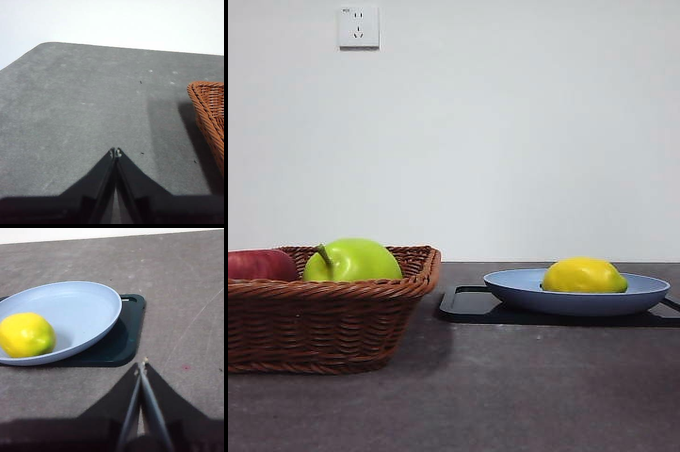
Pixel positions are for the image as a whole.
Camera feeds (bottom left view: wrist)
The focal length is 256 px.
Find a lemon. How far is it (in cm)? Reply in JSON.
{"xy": [24, 334], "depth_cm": 27.4}
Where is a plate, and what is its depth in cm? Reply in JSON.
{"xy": [84, 310], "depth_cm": 38.9}
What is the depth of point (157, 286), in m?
0.454
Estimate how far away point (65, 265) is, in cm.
57.9
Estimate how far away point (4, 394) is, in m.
0.279
